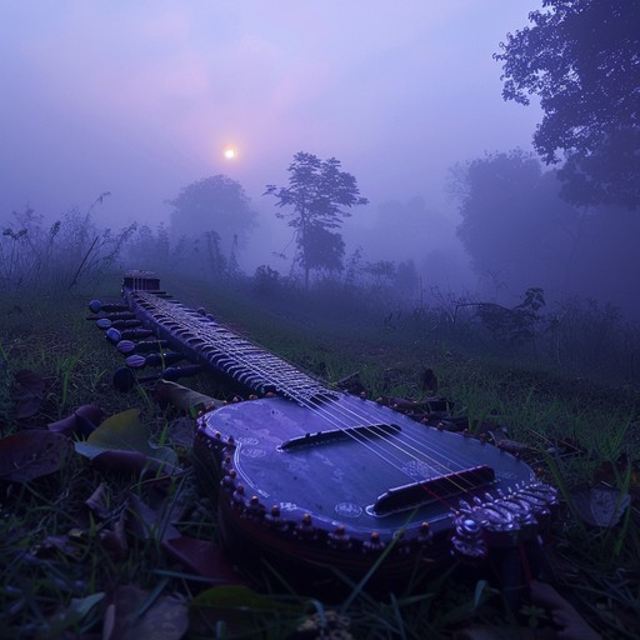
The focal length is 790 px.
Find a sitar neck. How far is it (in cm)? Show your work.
Pixel: (224, 348)
Edge pixels: (126, 295), (321, 400)
Apparent span = sqrt((321 - 126)^2 + (400 - 295)^2) = 221 px
Physical span ≈ 40.9 cm
Distance = focal length * physical span / apparent span = 790 * 40.9 / 221 = 146.2 cm
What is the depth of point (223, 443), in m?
1.006
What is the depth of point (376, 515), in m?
0.900
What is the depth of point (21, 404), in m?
1.216
